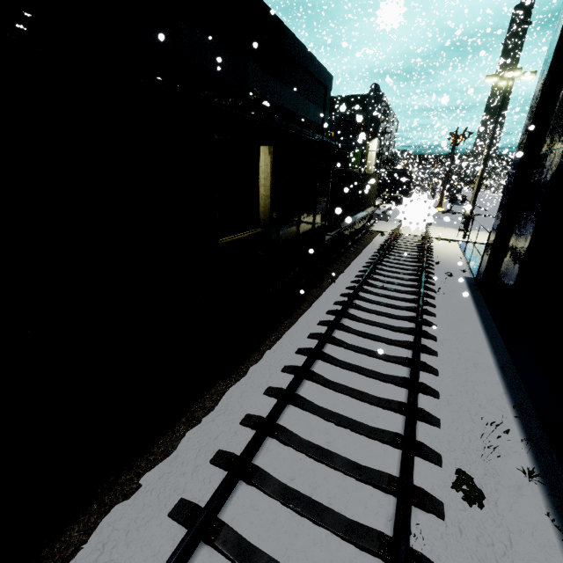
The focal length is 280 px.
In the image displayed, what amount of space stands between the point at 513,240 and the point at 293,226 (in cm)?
841

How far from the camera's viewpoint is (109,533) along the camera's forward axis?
3334 mm

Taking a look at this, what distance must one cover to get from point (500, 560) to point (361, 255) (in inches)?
519

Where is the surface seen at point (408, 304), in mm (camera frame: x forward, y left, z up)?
(9445, -4265, -782)

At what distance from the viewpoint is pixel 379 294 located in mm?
10062

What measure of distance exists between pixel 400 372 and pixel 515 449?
2114 millimetres

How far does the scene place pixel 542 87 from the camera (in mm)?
9008

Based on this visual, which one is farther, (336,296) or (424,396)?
(336,296)

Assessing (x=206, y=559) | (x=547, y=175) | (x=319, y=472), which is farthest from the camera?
(x=547, y=175)

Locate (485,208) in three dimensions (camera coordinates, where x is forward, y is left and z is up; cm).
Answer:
(4400, -3183, 1148)

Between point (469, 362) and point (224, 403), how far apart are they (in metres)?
5.79

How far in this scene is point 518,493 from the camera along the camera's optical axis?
3.97 metres

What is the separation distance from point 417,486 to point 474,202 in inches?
823

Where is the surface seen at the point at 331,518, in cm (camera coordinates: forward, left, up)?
(344, -61, -290)

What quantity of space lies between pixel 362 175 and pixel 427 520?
54.1 ft

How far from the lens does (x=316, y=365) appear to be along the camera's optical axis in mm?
6230

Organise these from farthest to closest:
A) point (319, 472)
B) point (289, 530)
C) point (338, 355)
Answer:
point (338, 355) > point (319, 472) > point (289, 530)

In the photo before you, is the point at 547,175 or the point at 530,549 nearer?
the point at 530,549

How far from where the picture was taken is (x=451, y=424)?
4.91 m

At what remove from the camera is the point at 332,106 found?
43.2m

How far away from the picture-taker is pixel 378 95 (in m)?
40.0

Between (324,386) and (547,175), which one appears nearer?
(324,386)

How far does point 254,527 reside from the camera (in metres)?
3.35
